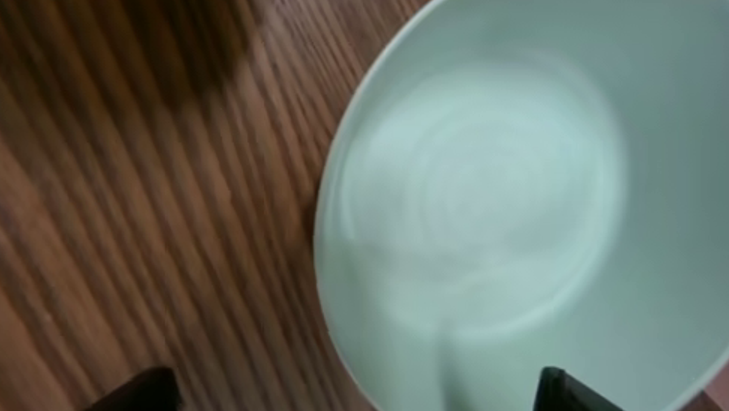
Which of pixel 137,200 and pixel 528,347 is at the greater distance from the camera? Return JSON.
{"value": "pixel 528,347"}
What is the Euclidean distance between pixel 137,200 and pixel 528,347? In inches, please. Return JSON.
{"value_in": 5.0}
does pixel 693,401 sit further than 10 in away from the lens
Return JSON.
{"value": false}
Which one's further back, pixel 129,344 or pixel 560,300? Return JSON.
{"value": "pixel 560,300"}
